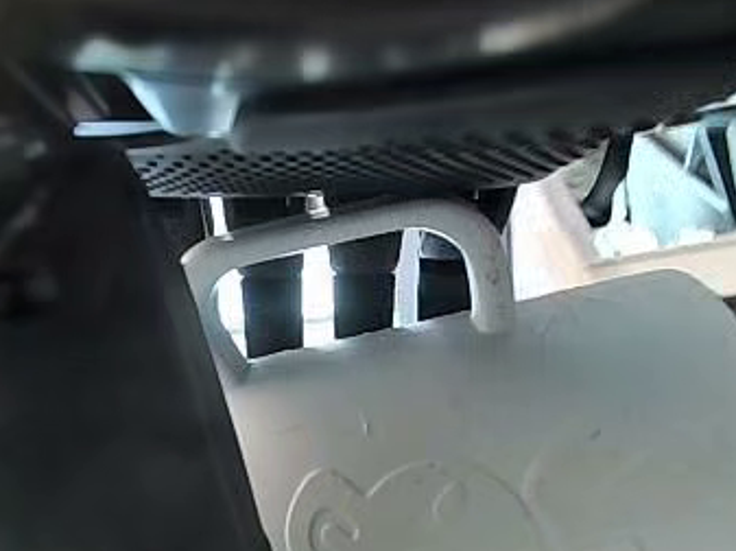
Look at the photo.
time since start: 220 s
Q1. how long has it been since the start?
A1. 220 s

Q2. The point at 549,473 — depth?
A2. 3.6 inches

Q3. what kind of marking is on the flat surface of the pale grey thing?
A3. it has raised, curvy outlines on it.

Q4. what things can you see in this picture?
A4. a pale grey object with a handle, a dark perforated surface and some black parts

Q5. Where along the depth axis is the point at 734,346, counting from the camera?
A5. 3.9 inches

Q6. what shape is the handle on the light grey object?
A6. a loop with rounded corners

